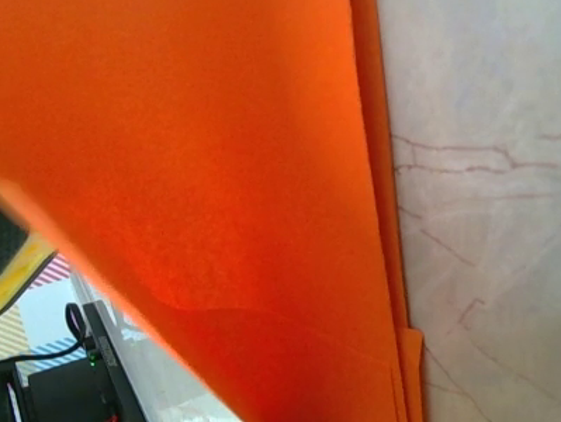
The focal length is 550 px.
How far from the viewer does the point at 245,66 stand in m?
0.07

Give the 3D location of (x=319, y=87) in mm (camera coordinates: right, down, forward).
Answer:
(5, -14, 67)

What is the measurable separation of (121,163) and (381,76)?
0.114 feet

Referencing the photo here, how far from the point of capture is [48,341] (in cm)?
72.0

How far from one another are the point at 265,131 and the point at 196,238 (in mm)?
17

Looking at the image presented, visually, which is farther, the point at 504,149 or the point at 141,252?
the point at 141,252

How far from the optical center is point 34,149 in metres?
0.07

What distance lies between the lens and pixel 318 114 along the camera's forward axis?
0.07 metres

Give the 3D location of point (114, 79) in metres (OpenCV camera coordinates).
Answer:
(-0.021, -0.017, 0.071)

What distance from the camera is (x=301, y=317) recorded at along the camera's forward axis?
0.251 feet

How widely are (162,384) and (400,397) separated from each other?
0.656ft

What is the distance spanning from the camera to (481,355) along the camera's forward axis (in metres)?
0.06

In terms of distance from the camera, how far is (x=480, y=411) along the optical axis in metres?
0.06

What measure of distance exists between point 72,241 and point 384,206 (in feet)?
0.14

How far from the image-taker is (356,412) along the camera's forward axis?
0.08m

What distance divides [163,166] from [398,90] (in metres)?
0.03

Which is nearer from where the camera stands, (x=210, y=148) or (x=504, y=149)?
(x=504, y=149)

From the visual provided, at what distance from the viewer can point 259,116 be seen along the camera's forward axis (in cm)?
7.1

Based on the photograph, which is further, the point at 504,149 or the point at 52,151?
the point at 52,151

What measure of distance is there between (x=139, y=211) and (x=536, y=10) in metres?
0.05

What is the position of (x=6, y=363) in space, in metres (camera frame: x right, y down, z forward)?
(-0.211, 0.117, 0.408)
